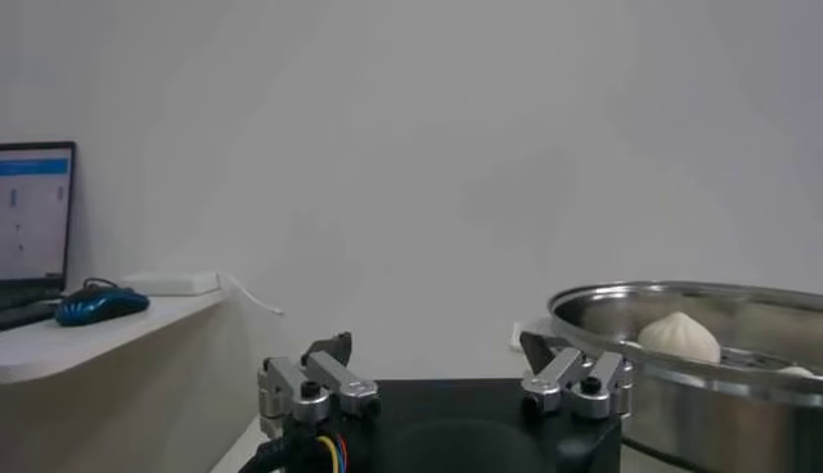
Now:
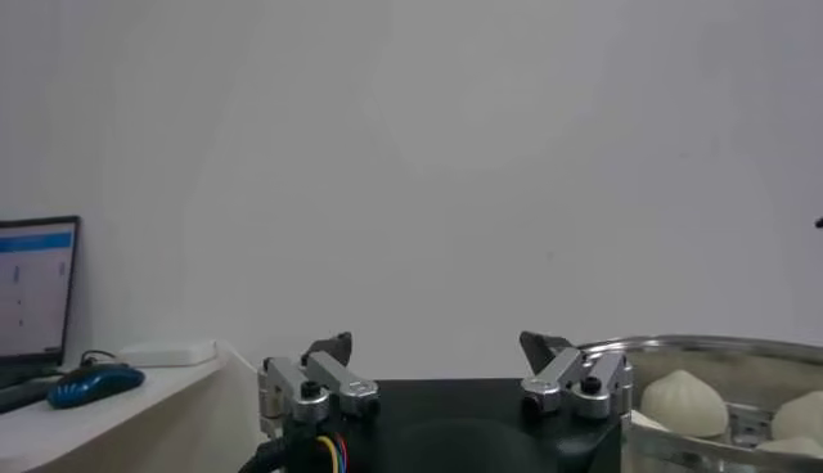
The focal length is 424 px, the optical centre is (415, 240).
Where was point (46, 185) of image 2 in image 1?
[39, 107]
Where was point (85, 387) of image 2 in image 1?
[91, 307]
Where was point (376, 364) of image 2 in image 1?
[376, 301]
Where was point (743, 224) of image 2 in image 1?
[753, 178]
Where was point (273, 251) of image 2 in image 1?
[275, 185]
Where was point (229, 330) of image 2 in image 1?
[231, 263]
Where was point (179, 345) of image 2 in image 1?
[181, 274]
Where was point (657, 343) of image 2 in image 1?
[660, 289]
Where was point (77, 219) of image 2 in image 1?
[74, 144]
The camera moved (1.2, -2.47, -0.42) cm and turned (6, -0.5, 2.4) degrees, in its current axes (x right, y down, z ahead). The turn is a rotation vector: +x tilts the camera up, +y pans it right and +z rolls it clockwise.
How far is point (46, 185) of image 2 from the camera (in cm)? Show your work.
In image 1: (39, 107)
Lens distortion: small
With the camera's turn undone = (39, 107) rotated by (-6, 0.5, -2.4) degrees = (51, 170)
Shift in y = 170 − 185 = -15 px
Pixels from centre = 170 − 240 = -70 px
Depth = (focal length × move down − pixels from centre × move ahead) / shift = (424 × (-2.47) − (-70) × (-0.42)) / (-15) = (-1047.28 − 29.4) / (-15) = -1076.68 / (-15) = 71.8 cm
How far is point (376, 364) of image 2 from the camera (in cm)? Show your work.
In image 1: (376, 301)
Lens distortion: small
With the camera's turn undone = (376, 301) rotated by (-6, 0.5, -2.4) degrees = (383, 349)
Shift in y = 349 − 364 = -15 px
Pixels from centre = 349 − 240 = 109 px
Depth = (focal length × move down − pixels from centre × move ahead) / shift = (424 × (-2.47) − 109 × (-0.42)) / (-15) = (-1047.28 − (-45.78)) / (-15) = -1001.5 / (-15) = 66.8 cm
